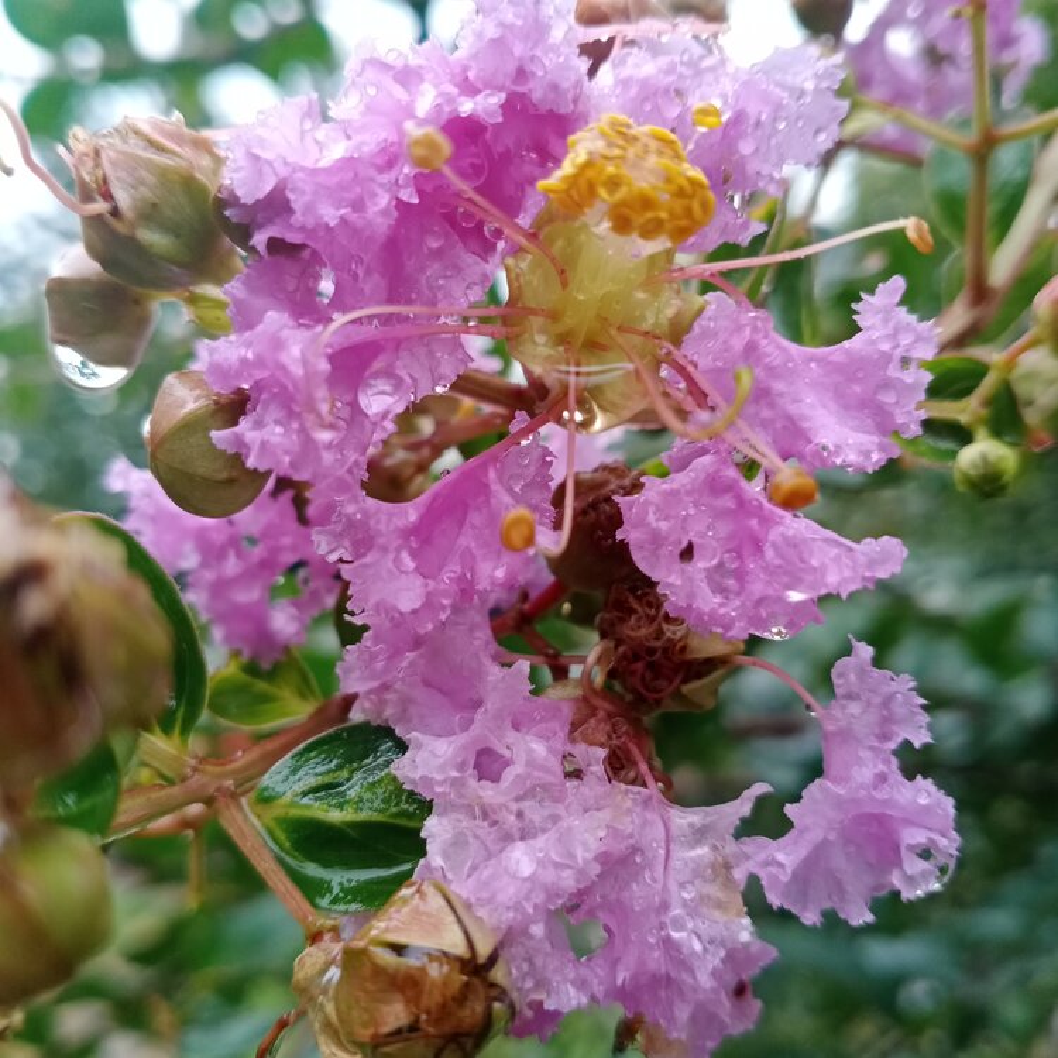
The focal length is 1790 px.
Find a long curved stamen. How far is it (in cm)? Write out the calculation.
Position in the image: (794, 254)
Edge pixels: (651, 280), (924, 223)
Apparent span = √((924 - 651)² + (280 - 223)²) = 279 px
Actual span ≈ 1.6 cm
Distance = focal length × actual span / apparent span = 1790 × 1.6 / 279 = 10.3 cm
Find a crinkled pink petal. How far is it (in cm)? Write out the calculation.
Position in the image: (742, 550)
Edge pixels: (621, 511), (889, 576)
Apparent span = √((889 - 621)² + (576 - 511)²) = 276 px
Actual span ≈ 1.5 cm
Distance = focal length × actual span / apparent span = 1790 × 1.5 / 276 = 9.7 cm
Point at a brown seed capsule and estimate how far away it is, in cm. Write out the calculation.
Position in the image: (154, 203)
Edge pixels: (112, 129), (196, 285)
Apparent span = √((196 - 112)² + (285 - 129)²) = 177 px
Actual span ≈ 1.0 cm
Distance = focal length × actual span / apparent span = 1790 × 1.0 / 177 = 10.1 cm
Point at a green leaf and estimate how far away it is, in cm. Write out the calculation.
Position in the image: (178, 622)
Edge pixels: (105, 515), (201, 715)
Apparent span = √((201 - 105)² + (715 - 515)²) = 222 px
Actual span ≈ 1.4 cm
Distance = focal length × actual span / apparent span = 1790 × 1.4 / 222 = 11.3 cm
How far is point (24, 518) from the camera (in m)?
0.077
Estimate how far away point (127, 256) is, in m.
0.105
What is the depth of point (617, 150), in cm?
9.5
